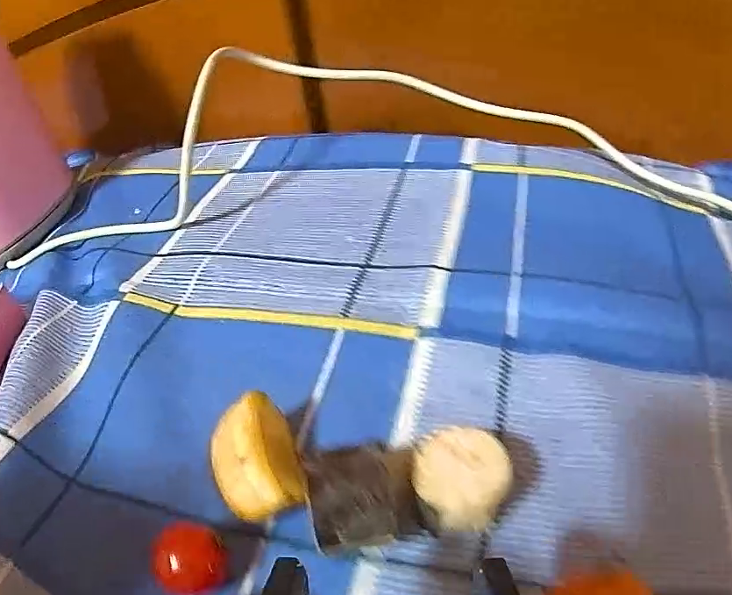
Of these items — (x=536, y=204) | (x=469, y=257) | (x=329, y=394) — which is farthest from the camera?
(x=536, y=204)

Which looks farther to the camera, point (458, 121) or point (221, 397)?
point (458, 121)

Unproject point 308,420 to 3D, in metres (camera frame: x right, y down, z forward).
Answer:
(-0.024, 0.049, 0.212)

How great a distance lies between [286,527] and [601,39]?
1.220 ft

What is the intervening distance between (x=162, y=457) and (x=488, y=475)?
131 mm

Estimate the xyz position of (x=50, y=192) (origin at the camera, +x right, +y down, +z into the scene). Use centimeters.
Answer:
(-24.7, -9.7, 37.3)

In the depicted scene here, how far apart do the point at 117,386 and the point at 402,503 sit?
0.153 metres

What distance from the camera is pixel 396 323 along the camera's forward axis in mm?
248

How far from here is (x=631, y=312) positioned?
0.777 feet

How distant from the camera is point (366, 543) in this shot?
0.152 meters

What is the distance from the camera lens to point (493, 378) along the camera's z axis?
0.218m

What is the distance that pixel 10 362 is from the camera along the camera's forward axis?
0.241 metres

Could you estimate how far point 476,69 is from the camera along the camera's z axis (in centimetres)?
37.9

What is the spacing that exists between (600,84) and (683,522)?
1.048 feet

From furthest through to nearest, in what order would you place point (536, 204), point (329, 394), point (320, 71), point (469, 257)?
point (320, 71) → point (536, 204) → point (469, 257) → point (329, 394)

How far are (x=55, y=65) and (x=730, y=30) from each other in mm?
575

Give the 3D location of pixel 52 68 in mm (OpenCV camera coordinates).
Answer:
(-308, -250, 443)

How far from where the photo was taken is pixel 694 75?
1.061ft

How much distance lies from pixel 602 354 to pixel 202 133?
395mm

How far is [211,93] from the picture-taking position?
0.441m

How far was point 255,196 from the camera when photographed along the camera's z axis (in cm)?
35.9

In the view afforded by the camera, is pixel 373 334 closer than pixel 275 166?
Yes

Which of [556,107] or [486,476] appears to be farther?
[556,107]
